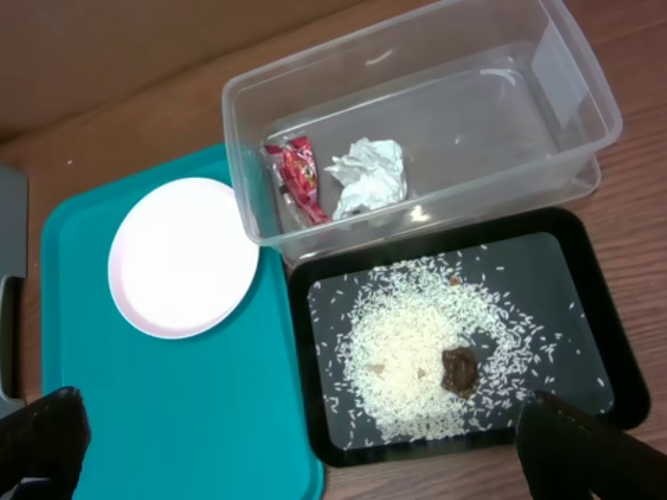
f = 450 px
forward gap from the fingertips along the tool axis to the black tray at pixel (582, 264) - 28.1 centimetres.
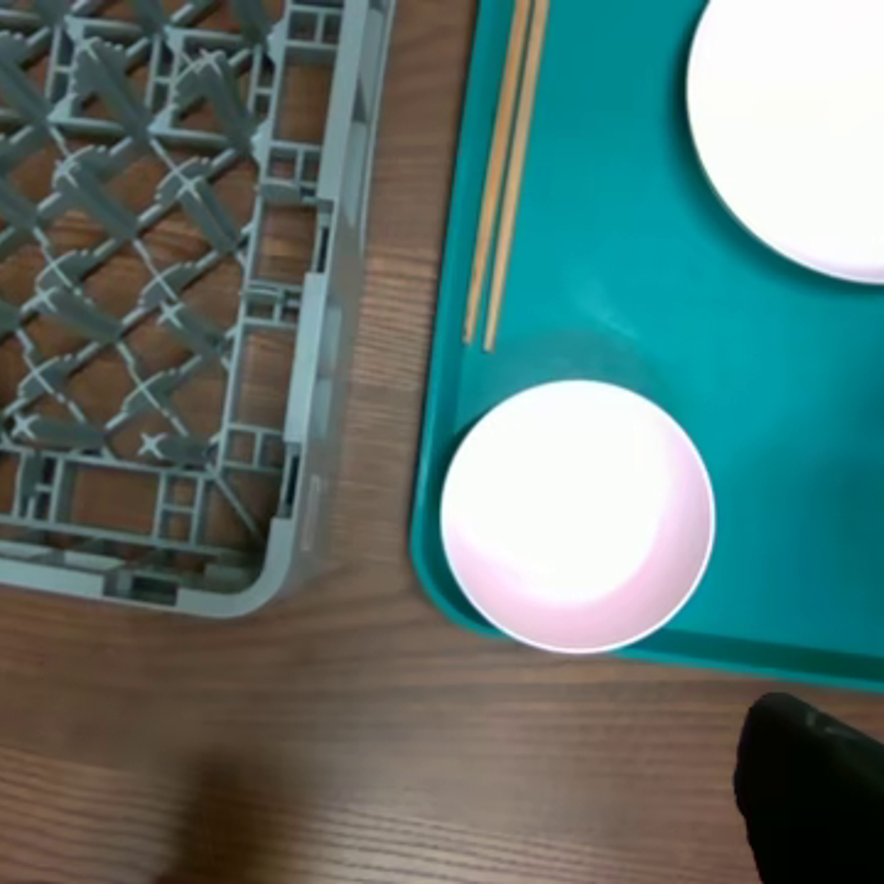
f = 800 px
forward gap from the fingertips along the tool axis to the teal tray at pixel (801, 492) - 27.2 centimetres.
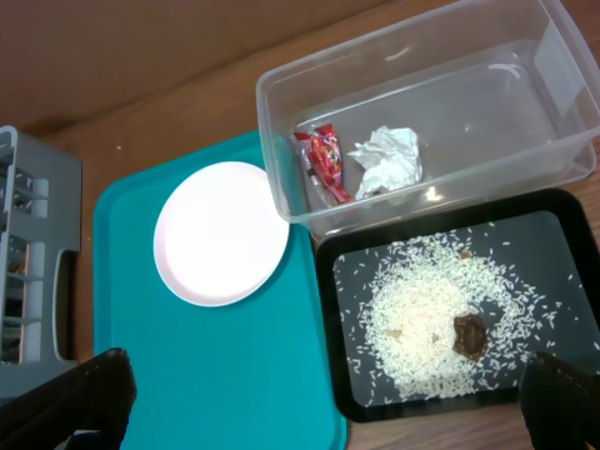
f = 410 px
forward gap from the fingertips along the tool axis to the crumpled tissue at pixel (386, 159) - 35.7 centimetres.
